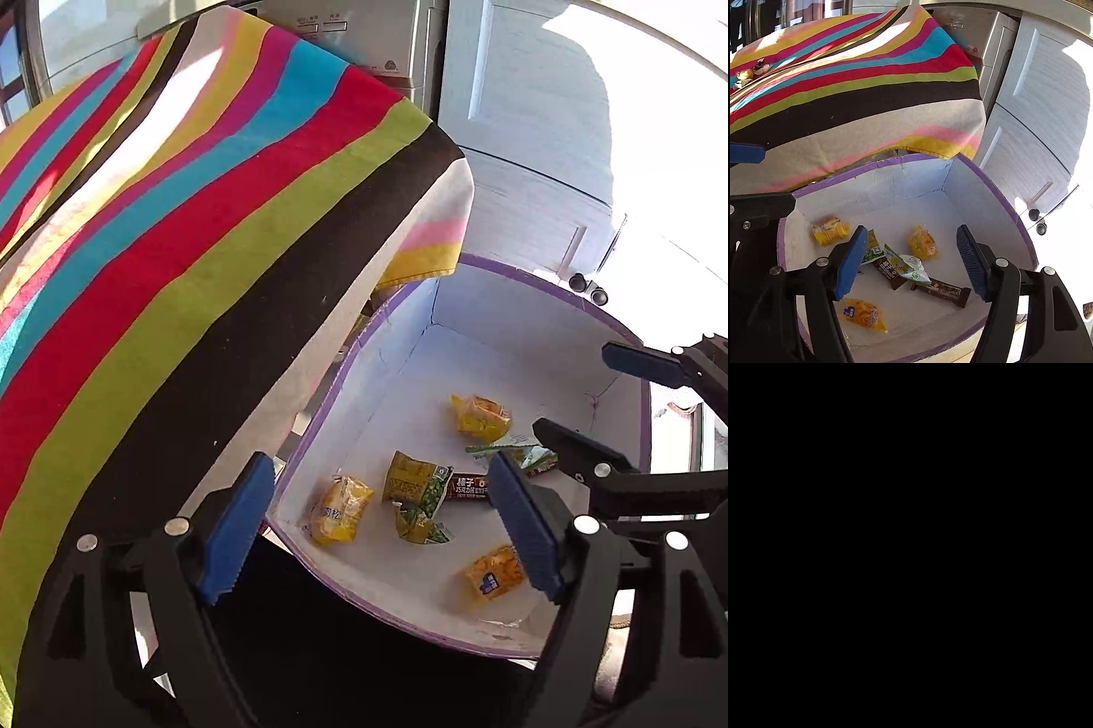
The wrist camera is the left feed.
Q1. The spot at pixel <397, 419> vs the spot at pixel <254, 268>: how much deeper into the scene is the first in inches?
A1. Just about 7.8 inches.

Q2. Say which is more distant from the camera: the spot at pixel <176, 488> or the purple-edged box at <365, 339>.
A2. The purple-edged box at <365, 339>, by depth.

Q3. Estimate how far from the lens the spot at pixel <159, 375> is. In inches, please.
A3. The depth is 4.6 inches.

